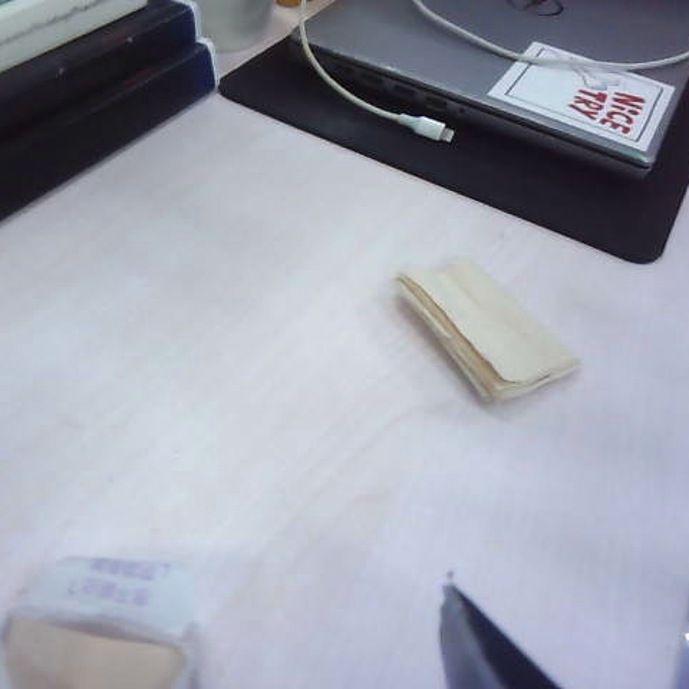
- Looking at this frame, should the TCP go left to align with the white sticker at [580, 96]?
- Nope
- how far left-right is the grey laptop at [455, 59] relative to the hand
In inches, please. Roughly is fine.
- 5 inches right
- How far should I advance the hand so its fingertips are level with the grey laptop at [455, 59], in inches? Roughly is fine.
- Approx. 15 inches
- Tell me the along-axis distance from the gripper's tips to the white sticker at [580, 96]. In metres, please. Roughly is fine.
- Approx. 0.34 metres
